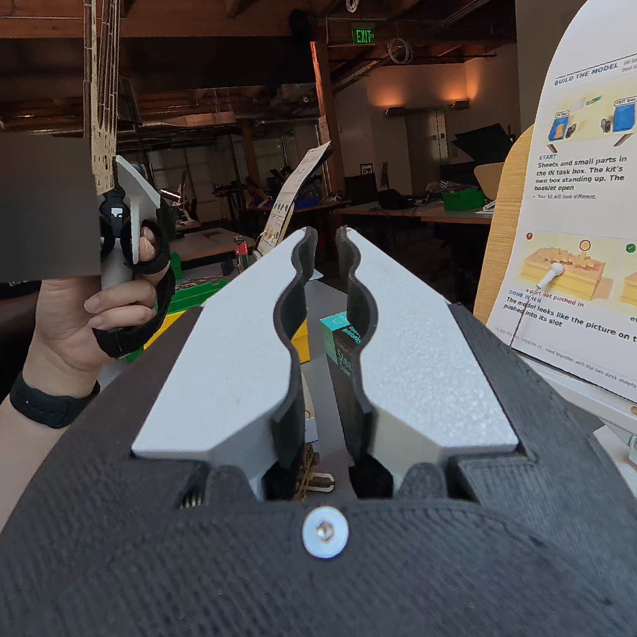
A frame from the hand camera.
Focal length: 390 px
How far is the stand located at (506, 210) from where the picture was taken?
14.4 in.
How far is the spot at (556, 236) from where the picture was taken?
12.3 in.
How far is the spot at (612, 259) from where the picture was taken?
10.7 in.
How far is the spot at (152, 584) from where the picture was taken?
2.0 in.
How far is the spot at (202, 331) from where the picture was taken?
3.5 in.
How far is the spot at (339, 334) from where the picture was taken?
15.2 in.
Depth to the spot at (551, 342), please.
12.4 in.
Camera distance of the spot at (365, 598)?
2.0 in.
